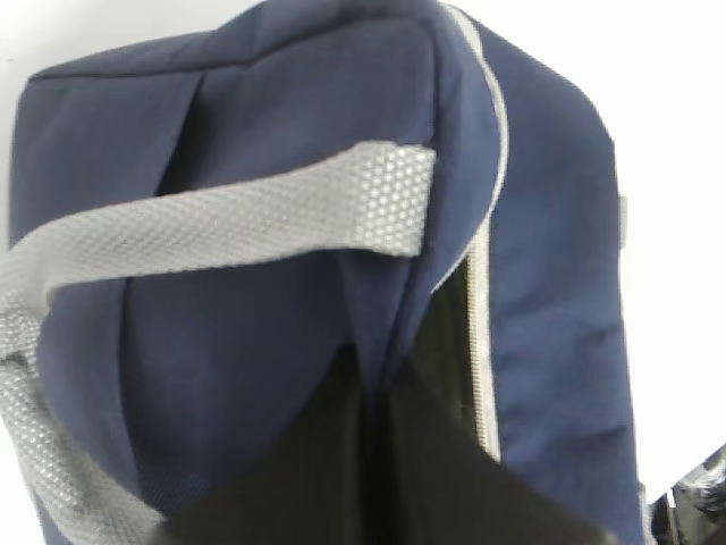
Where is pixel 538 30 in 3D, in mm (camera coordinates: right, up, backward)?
(136, 174, -438)

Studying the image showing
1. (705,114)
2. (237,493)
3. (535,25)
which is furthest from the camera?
(705,114)

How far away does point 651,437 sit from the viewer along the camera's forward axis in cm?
54.1

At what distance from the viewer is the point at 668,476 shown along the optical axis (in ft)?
1.832

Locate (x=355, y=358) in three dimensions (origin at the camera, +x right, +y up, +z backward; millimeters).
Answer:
(-1, -20, -109)

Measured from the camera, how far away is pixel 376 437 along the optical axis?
0.099 meters

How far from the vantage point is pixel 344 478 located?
6.9 cm

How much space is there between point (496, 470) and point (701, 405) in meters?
0.626

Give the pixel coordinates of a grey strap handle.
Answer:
[228,221]

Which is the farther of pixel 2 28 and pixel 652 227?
pixel 652 227

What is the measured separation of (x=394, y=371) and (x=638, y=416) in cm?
51.3

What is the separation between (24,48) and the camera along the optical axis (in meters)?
0.271

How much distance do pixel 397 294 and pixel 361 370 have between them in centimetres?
1.6

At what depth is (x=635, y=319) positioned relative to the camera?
1.716ft

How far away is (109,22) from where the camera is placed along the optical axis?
290 mm

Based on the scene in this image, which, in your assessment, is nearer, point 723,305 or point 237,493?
point 237,493

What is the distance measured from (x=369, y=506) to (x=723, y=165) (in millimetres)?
636

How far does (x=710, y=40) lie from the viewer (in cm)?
56.8
